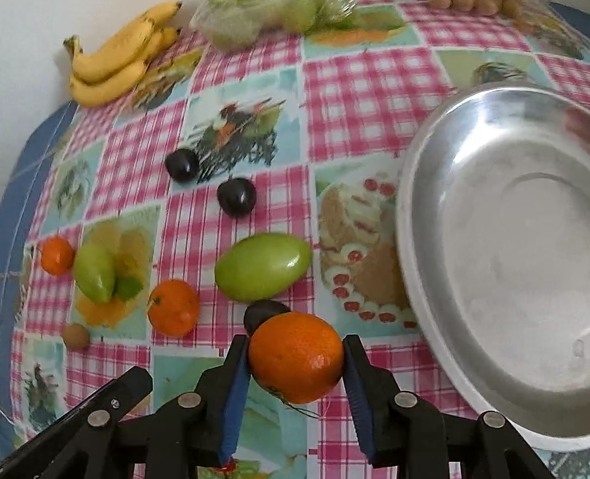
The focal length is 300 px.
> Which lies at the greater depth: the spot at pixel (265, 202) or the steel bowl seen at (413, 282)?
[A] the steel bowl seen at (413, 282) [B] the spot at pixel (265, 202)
B
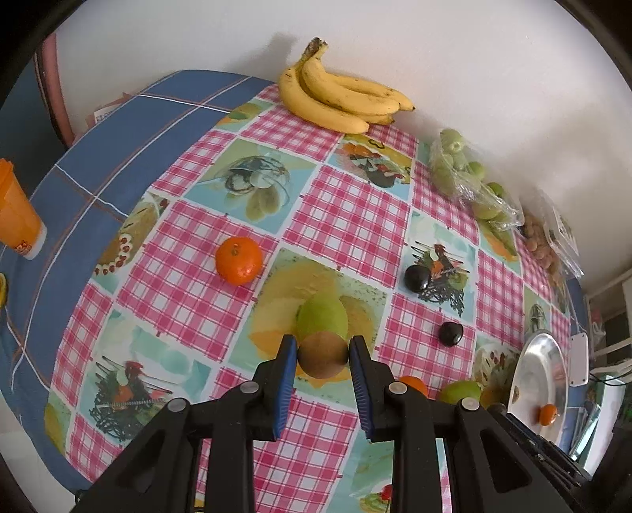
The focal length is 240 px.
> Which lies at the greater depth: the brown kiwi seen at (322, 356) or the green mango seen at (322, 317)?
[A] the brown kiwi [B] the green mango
B
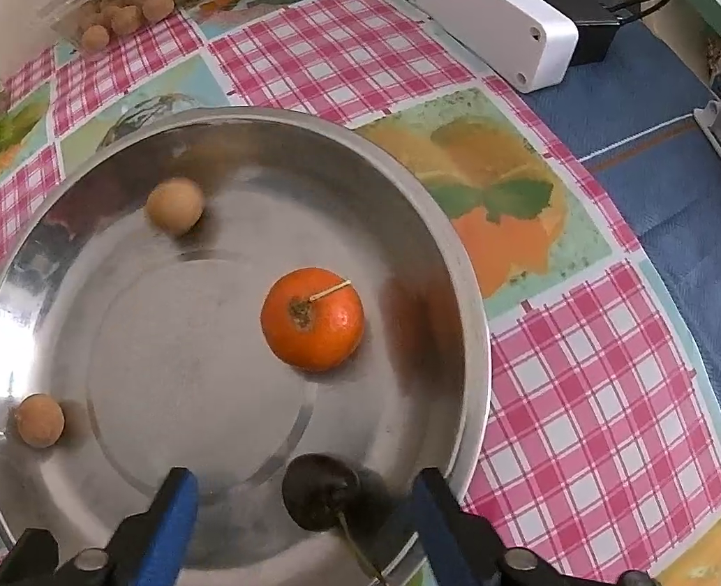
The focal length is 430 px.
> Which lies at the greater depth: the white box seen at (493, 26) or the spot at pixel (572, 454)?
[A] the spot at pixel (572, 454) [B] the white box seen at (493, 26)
B
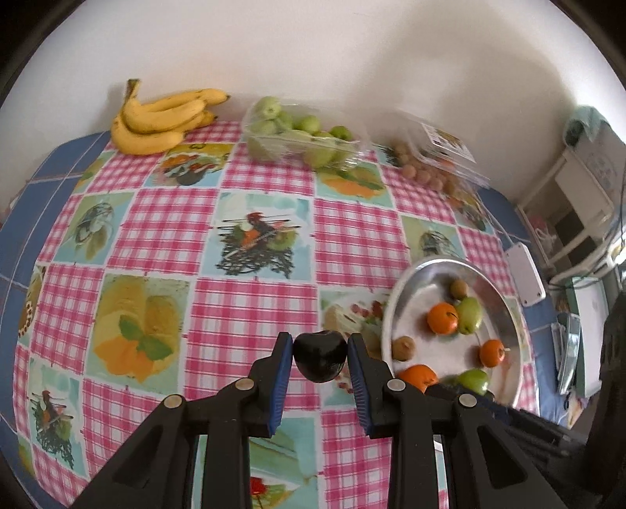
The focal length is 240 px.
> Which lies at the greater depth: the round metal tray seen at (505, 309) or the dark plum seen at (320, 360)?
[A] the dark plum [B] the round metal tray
B
